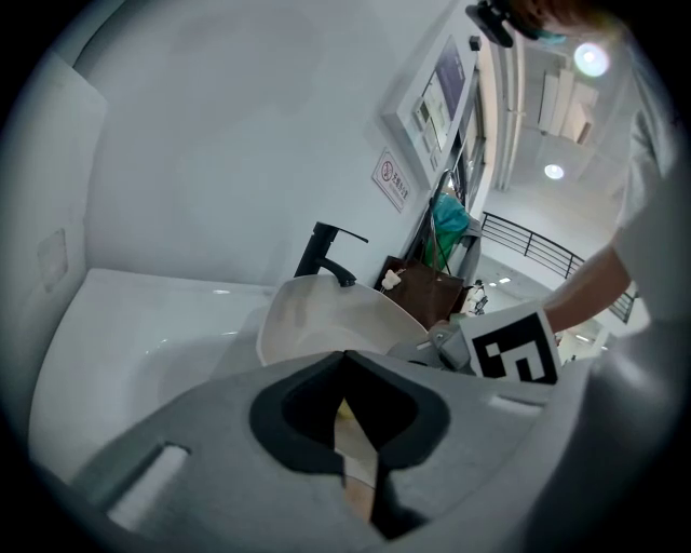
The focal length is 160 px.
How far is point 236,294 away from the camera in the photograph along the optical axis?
257 millimetres

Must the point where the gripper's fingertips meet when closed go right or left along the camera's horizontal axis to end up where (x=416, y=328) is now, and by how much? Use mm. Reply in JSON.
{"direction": "right", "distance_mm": 140}

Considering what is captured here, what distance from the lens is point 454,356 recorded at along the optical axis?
0.109 metres

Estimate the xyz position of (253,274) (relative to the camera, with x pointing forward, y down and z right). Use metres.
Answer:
(0.319, 0.001, -0.198)

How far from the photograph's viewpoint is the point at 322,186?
34.6 cm

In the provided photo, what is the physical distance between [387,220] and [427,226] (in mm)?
259

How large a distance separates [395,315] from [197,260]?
405 mm

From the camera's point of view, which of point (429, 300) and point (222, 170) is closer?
point (222, 170)

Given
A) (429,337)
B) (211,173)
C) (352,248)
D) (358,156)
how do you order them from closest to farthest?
1. (429,337)
2. (211,173)
3. (358,156)
4. (352,248)

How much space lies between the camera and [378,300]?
0.361m

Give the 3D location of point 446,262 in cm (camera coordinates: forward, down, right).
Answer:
(65.8, -5.1, 44.5)

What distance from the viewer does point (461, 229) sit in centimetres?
73.9

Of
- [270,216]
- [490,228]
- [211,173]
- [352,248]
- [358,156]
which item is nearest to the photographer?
[211,173]

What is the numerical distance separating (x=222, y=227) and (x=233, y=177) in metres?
0.087

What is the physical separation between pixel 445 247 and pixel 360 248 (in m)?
0.532

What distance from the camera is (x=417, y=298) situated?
59.3 cm

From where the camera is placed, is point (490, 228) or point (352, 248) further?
point (490, 228)

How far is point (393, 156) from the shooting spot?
453 mm

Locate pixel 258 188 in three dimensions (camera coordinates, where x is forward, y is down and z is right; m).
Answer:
(0.255, -0.156, -0.159)

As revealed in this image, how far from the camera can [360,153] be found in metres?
0.370

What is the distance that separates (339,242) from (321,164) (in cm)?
21.4

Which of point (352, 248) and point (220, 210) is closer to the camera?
point (220, 210)

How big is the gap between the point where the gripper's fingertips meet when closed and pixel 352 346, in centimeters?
21.1

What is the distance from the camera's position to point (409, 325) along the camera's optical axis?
32.8 cm

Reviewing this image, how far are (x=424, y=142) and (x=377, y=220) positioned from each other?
1.139 feet

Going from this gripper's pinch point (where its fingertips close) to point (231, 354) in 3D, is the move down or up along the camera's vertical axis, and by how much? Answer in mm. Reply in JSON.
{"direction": "down", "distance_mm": 49}

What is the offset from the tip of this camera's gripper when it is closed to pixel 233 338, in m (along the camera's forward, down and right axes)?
(0.080, 0.035, -0.163)
